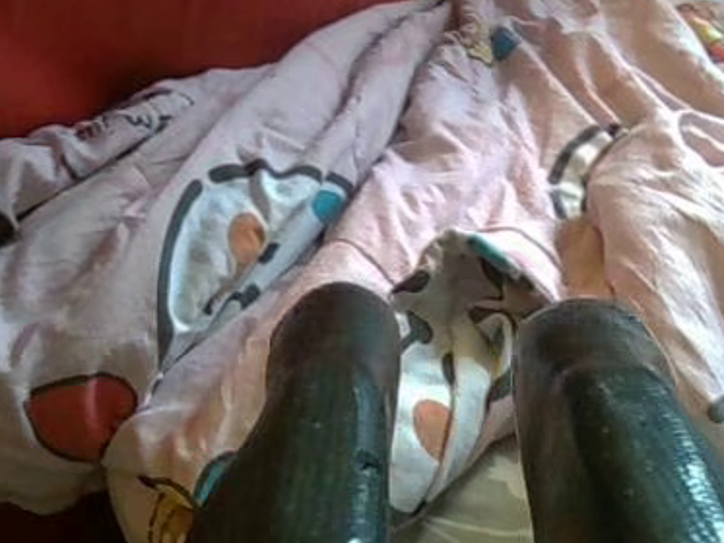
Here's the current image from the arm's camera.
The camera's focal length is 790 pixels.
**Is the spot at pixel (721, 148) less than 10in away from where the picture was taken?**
No

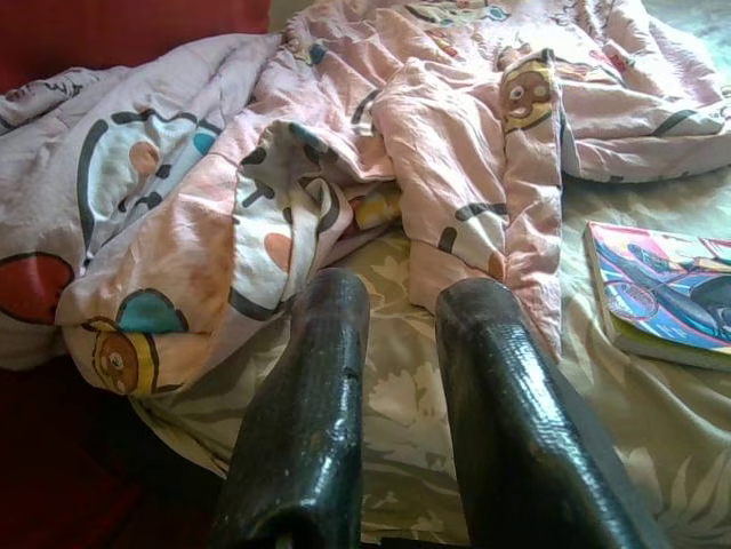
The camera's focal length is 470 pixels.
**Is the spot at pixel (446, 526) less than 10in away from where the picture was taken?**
No

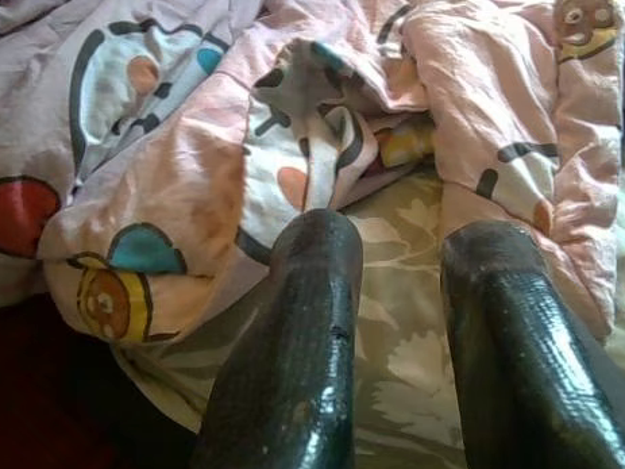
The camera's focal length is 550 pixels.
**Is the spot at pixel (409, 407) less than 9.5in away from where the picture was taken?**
No

